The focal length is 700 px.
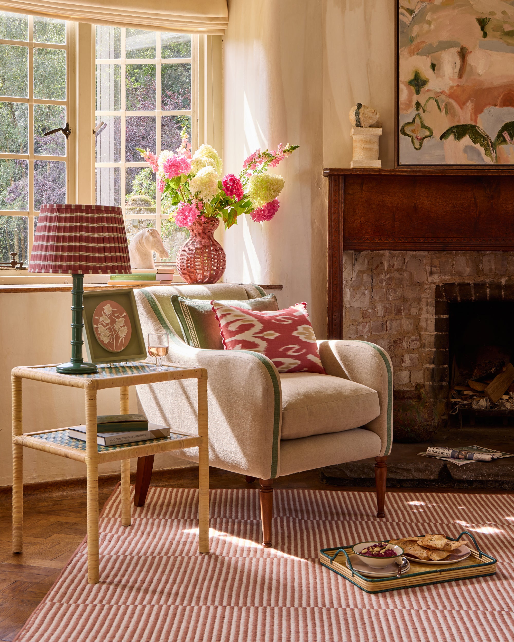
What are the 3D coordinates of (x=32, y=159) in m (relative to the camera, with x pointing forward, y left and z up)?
(3.53, 1.12, 0.81)

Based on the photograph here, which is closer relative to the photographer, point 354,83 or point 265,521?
point 265,521

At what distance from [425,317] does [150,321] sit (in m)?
1.64

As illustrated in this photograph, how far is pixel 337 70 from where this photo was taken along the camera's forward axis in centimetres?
348

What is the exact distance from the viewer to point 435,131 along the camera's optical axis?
11.5 ft

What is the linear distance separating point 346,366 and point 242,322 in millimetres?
454

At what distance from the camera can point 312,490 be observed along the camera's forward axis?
10.1 feet

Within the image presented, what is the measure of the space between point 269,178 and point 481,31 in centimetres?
133

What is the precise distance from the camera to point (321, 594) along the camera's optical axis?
2.03 metres

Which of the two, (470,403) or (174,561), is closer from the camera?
(174,561)

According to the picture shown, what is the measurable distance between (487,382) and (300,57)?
2.05 m

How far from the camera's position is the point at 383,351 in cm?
272

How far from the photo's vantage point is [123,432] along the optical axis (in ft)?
7.31

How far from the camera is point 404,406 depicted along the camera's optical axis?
144 inches

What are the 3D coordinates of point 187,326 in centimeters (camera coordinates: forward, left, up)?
(281, 28, -2)

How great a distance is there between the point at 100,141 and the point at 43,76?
415 millimetres

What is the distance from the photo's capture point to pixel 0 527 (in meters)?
2.63

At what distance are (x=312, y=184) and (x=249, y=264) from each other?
0.55 metres

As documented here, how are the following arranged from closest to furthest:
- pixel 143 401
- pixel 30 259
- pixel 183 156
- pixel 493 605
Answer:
pixel 493 605
pixel 30 259
pixel 143 401
pixel 183 156

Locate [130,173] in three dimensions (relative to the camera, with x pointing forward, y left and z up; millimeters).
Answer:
(3756, 672, 789)

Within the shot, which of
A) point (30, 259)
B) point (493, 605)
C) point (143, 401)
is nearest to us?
point (493, 605)

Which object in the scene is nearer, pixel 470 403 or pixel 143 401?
pixel 143 401

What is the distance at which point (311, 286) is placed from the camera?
3504 mm
